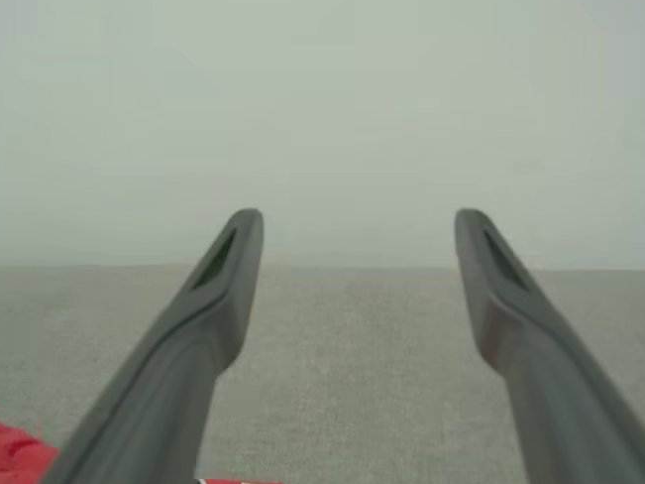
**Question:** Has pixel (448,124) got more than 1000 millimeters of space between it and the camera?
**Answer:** No.

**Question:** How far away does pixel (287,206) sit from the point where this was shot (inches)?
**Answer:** The depth is 27.6 inches.

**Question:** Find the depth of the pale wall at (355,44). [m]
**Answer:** The pale wall at (355,44) sits about 0.596 meters away.

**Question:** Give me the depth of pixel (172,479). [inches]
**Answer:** Its depth is about 2.7 inches.

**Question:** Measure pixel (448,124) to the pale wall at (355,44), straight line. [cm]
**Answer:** That's roughly 15.8 centimeters.

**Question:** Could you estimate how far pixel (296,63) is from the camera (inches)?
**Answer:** It's about 24.4 inches away.

